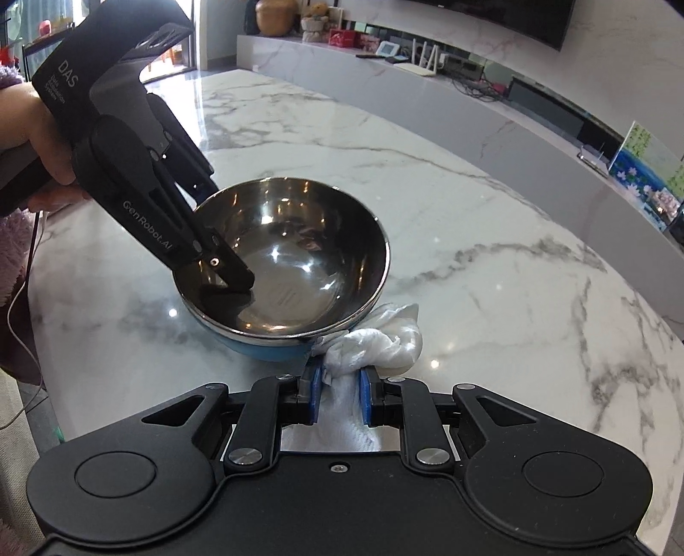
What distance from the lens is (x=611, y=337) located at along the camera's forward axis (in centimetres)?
25.9

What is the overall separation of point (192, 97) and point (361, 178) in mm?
447

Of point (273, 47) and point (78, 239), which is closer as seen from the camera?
point (78, 239)

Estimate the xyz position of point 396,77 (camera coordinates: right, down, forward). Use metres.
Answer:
(0.271, -1.027, 1.303)

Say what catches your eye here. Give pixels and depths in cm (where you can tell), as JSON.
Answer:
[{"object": "crumpled white cloth", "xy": [375, 342], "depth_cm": 13.0}, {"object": "thin white cable", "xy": [8, 318]}, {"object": "long marble counter", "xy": [491, 108], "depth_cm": 108.6}]

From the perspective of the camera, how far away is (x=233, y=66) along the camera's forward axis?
2102 millimetres

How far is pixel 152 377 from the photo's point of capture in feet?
0.61

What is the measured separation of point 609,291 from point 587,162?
1.04m

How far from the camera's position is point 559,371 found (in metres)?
0.23

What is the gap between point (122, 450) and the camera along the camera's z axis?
0.162ft

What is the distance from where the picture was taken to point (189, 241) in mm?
145

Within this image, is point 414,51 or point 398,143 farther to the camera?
point 414,51

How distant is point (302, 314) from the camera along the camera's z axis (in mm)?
194

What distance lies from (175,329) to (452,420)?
0.655 feet

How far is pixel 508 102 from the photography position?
1.24 metres

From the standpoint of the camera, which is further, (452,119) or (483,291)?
(452,119)

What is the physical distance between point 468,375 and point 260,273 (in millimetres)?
166

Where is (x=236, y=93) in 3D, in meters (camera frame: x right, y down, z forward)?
(-0.211, -0.394, 0.538)
